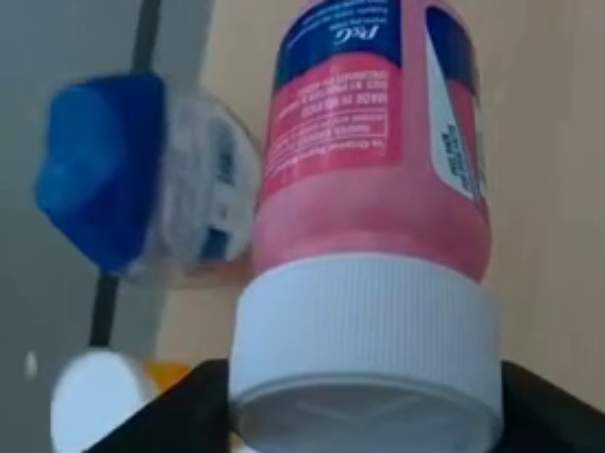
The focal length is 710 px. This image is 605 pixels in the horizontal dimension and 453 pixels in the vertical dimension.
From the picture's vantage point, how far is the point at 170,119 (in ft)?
0.789

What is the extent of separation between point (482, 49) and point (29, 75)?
73.97 inches

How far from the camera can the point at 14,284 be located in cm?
181.1

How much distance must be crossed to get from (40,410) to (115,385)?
5.285ft

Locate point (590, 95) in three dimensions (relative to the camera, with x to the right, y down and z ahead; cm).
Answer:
(9.4, -4.2, 23.6)

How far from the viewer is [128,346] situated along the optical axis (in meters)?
1.569

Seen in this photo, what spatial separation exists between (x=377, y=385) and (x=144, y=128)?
6.64 inches

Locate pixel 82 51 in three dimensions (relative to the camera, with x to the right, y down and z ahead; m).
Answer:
(-0.558, -0.440, 1.836)

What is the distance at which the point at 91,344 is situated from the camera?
1635 mm

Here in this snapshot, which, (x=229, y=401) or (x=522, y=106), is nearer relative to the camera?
(x=229, y=401)

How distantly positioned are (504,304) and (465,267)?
14.9 cm

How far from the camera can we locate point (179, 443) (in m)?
0.075

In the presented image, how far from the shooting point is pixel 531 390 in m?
0.092

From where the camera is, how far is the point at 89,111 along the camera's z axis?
0.738 feet

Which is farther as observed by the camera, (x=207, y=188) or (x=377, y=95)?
(x=207, y=188)

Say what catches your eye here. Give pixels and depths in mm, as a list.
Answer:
- pink medicine bottle (368, 124): 101 mm
- blue-lidded bottle (130, 172): 225 mm

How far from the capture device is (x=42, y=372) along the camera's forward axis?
5.586ft

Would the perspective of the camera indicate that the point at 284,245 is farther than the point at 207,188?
No
